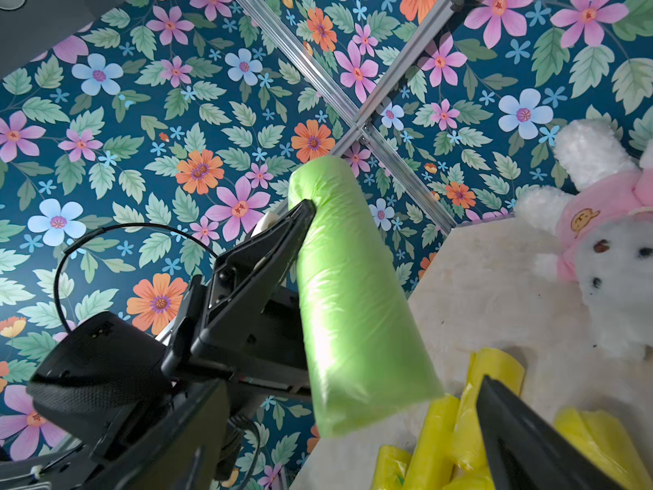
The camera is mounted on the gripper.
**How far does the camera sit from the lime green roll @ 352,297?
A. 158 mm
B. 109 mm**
B

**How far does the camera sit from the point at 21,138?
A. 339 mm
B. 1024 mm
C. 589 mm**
C

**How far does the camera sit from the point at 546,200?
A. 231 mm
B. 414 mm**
B

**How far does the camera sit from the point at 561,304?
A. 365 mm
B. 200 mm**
A

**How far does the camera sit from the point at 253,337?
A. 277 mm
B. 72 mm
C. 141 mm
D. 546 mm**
C

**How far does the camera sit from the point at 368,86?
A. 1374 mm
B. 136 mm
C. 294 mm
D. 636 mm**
D

